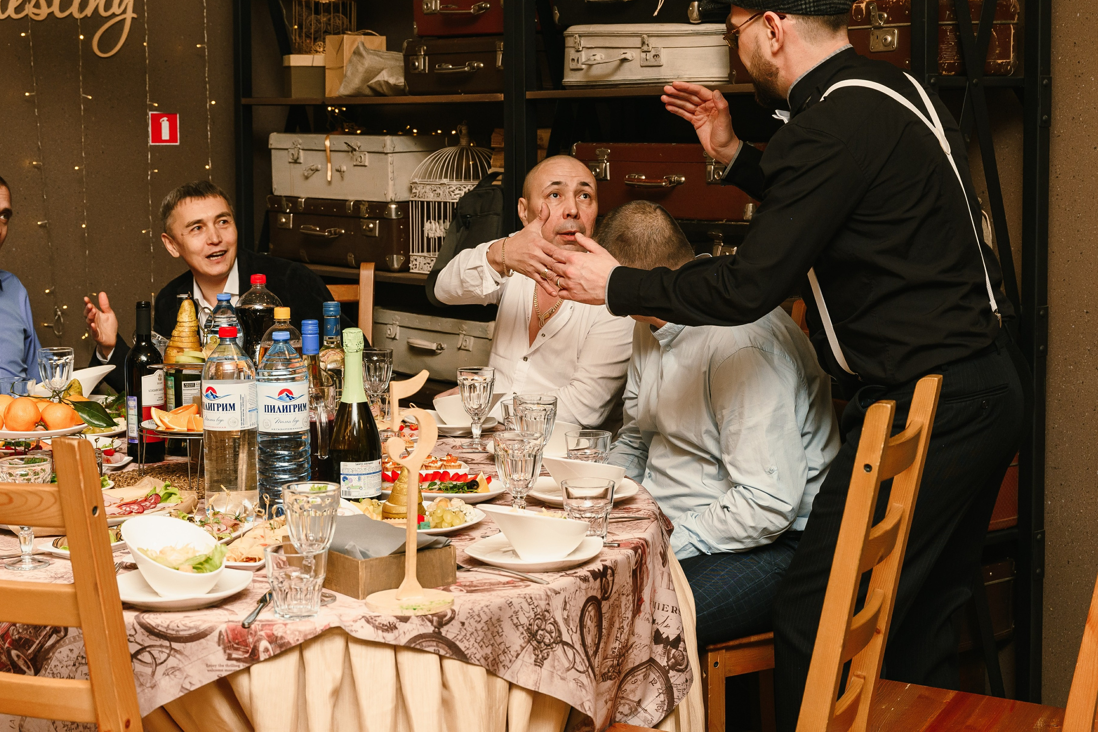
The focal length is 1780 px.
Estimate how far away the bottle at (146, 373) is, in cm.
351.2
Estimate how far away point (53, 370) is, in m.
3.964
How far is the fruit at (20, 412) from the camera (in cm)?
341.0
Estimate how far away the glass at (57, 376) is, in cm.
400.4
